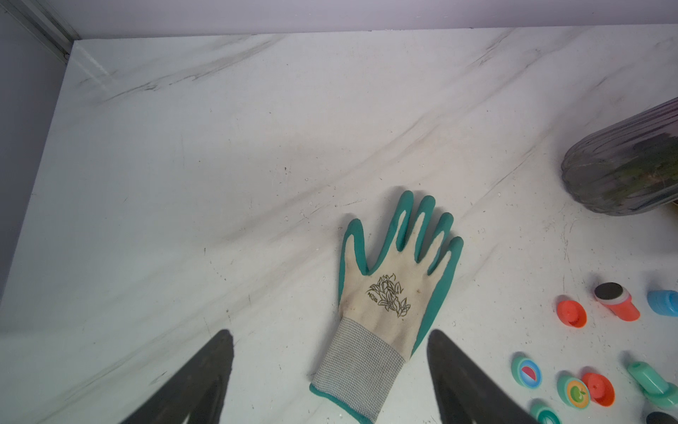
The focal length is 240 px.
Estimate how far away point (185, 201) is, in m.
0.284
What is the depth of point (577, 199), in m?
0.308
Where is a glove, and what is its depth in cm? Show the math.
Pixel: (392, 298)
Endpoints: (338, 291), (432, 321)
Span in pixels = √((432 − 338)² + (321 − 291)²) = 99 px
Physical span ≈ 10.2 cm
Distance from the camera = focal length × physical span / span in pixels = 240 × 10.2 / 99 = 24.7 cm
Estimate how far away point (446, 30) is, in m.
0.392
